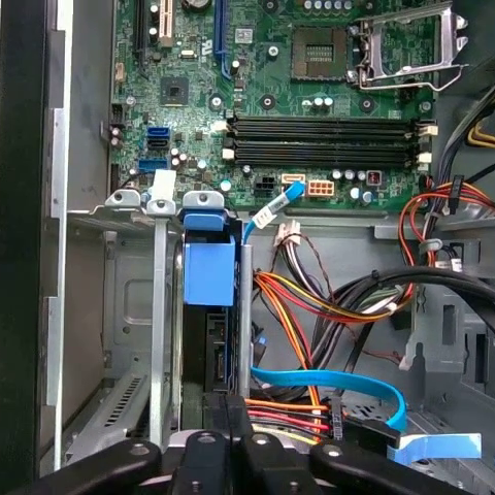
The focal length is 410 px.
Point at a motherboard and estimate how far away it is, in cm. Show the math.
Location: (236, 95)
Edges: (111, 105), (432, 105)
Size in pixels = 432 - 111 = 321 px
Actual size ≈ 24.0 cm
Depth = focal length × actual size / size in pixels = 410 × 24.0 / 321 = 30.7 cm
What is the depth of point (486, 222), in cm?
23.4
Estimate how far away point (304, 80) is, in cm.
30.7
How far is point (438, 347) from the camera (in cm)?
26.3
